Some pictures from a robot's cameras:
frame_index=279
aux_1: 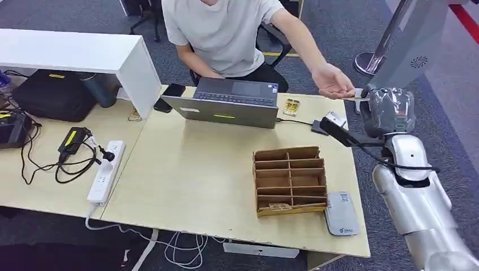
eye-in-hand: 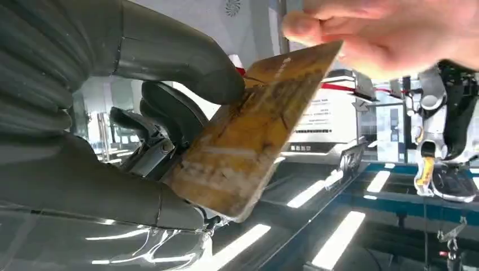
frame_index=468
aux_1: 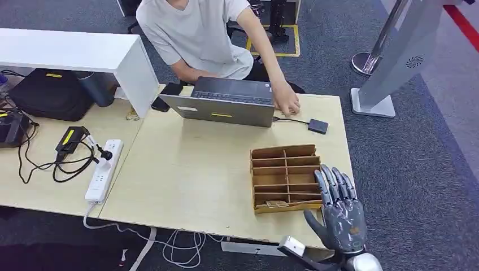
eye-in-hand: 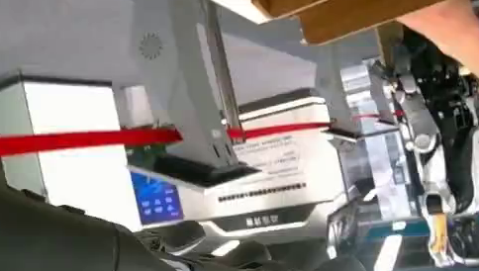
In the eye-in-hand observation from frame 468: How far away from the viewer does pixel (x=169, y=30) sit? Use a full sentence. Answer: The distance from the camera to pixel (x=169, y=30) comes out to 1.47 m.
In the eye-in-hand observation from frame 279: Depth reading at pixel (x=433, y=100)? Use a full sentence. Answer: From where the picture was taken, pixel (x=433, y=100) is about 1.34 m away.
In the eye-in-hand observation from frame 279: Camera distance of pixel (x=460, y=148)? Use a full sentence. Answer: Pixel (x=460, y=148) sits 1.40 m from the camera.
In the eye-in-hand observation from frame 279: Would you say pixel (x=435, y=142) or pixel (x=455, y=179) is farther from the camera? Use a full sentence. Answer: In terms of distance to the camera, between pixel (x=435, y=142) and pixel (x=455, y=179) the larger belongs to pixel (x=455, y=179).
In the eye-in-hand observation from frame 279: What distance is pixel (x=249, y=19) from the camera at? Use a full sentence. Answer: The distance from the camera to pixel (x=249, y=19) is 1.19 m.
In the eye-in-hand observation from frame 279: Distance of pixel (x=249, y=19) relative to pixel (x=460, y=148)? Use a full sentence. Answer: From pixel (x=460, y=148) to pixel (x=249, y=19) it is 1.40 m.
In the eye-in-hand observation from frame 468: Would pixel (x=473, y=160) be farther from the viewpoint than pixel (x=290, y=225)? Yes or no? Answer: no
